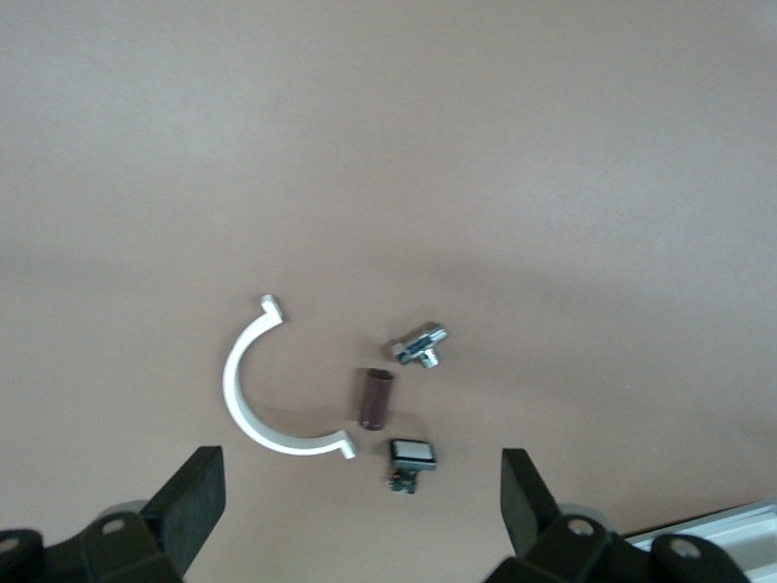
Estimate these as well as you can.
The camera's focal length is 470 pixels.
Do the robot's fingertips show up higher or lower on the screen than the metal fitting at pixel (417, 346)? lower
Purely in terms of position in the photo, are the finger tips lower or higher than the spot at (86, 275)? lower
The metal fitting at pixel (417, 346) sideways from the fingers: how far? right by 0.036 m
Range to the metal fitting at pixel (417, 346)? approx. 0.498 m
